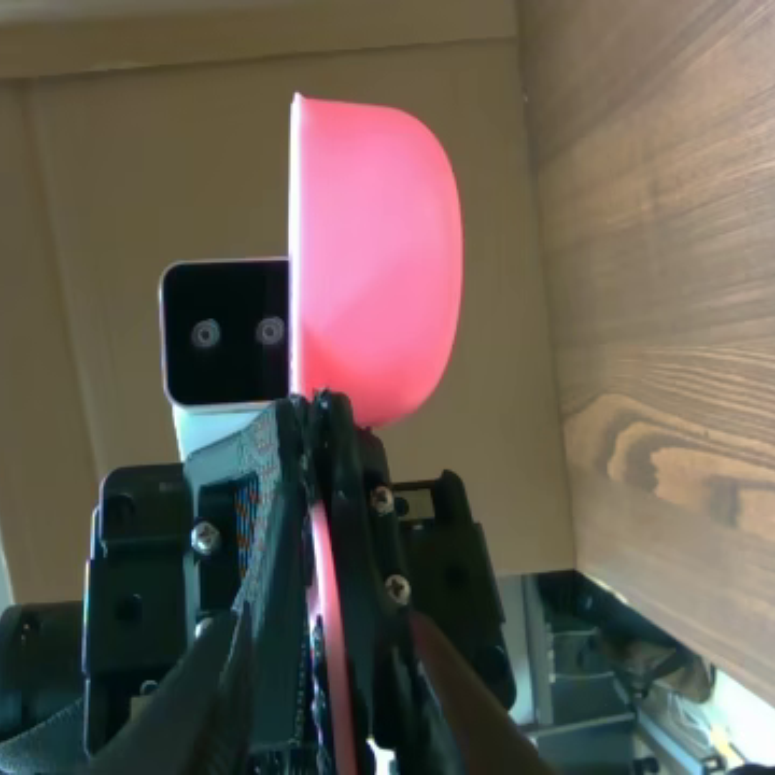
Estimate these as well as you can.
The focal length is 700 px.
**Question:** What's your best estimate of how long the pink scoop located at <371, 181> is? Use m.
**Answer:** about 0.063 meters

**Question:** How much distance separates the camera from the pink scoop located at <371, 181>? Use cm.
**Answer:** about 12.9 centimeters

